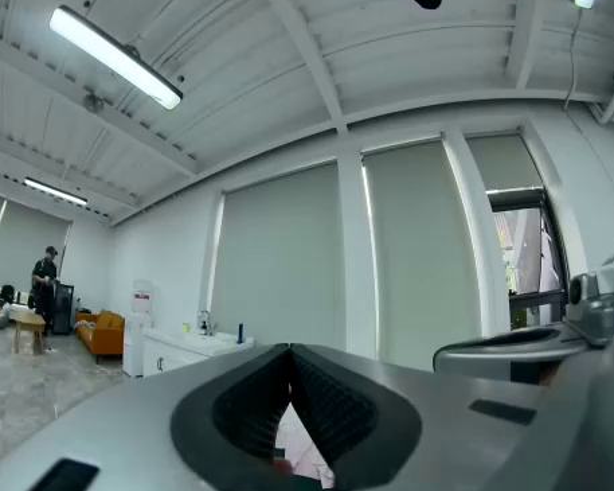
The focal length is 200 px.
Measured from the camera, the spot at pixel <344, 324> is 158.1 centimetres away.
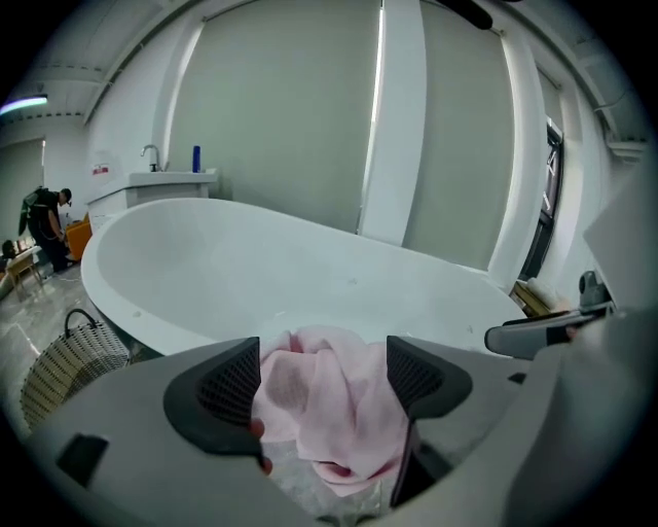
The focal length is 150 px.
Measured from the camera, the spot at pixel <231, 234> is 62.2 centimetres away.
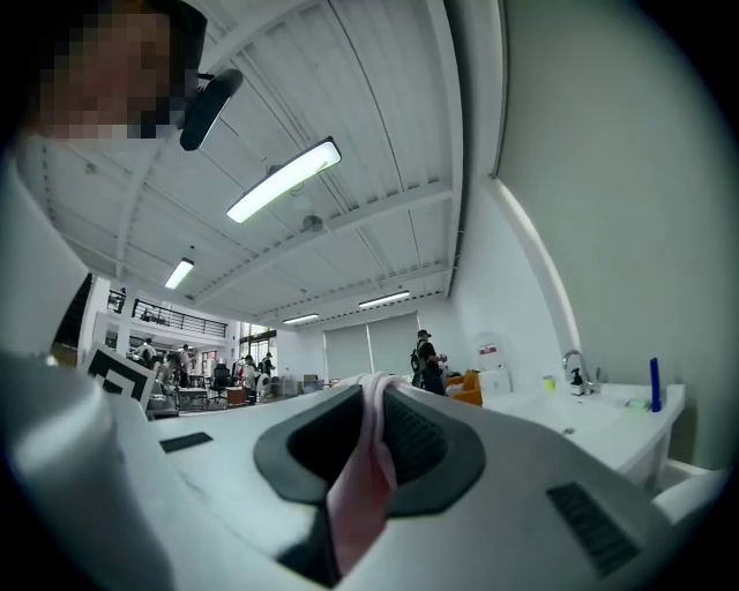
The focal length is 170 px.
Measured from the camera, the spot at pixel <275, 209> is 172.0 centimetres away.
